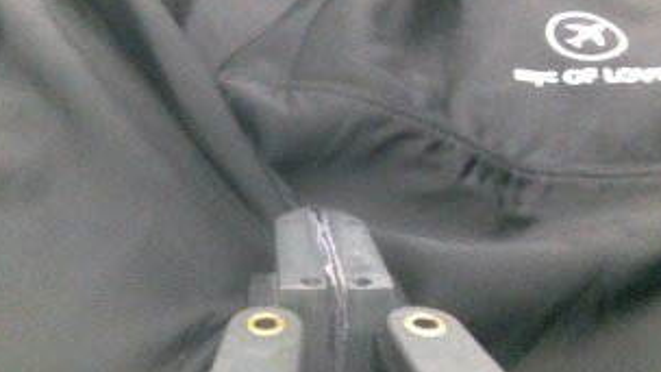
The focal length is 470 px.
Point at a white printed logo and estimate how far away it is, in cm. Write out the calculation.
Location: (599, 42)
Edge pixels: (546, 35), (625, 35)
Apparent size = 625 - 546 = 79 px
Physical size ≈ 2.9 cm
Depth = focal length · physical size / apparent size = 470 · 2.9 / 79 = 17.3 cm
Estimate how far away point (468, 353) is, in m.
0.064
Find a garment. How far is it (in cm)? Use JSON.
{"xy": [83, 112], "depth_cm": 13.4}
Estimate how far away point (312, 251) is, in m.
0.088
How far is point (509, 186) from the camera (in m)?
0.135
